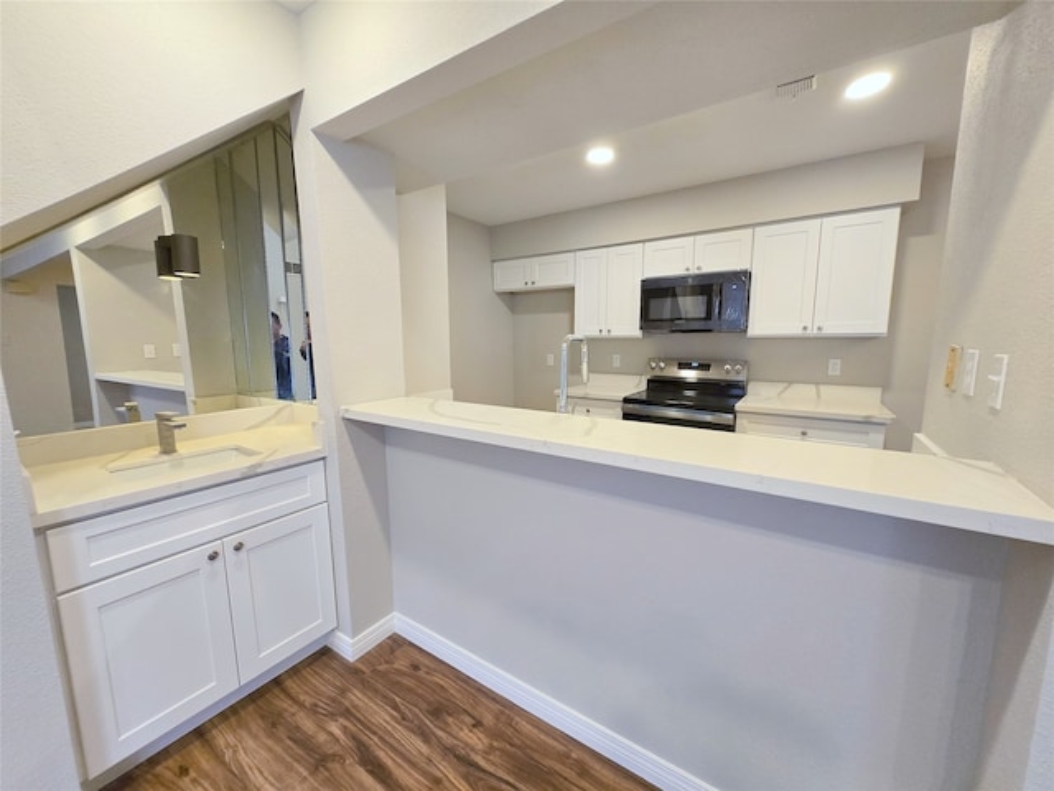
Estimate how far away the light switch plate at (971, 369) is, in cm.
102.1
